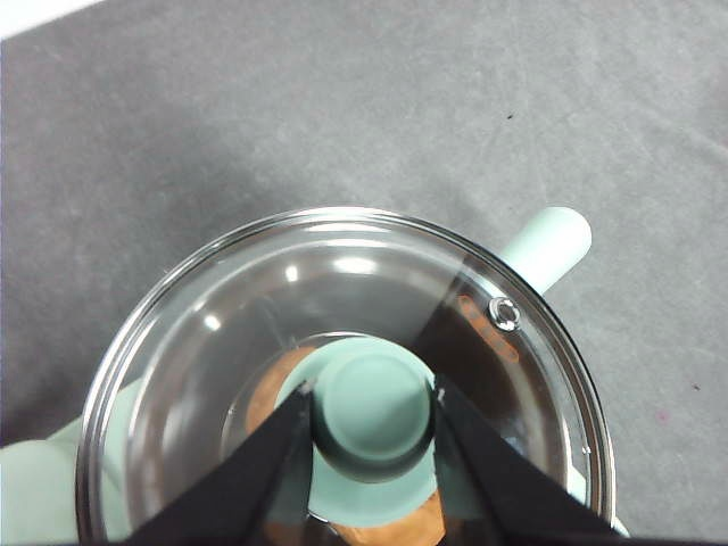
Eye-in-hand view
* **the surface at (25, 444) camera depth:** 22.1 centimeters.
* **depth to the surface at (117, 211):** 36.0 centimeters.
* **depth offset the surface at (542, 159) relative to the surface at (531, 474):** 34.6 centimeters.
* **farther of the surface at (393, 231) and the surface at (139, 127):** The surface at (139, 127).
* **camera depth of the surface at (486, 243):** 38.9 centimeters.
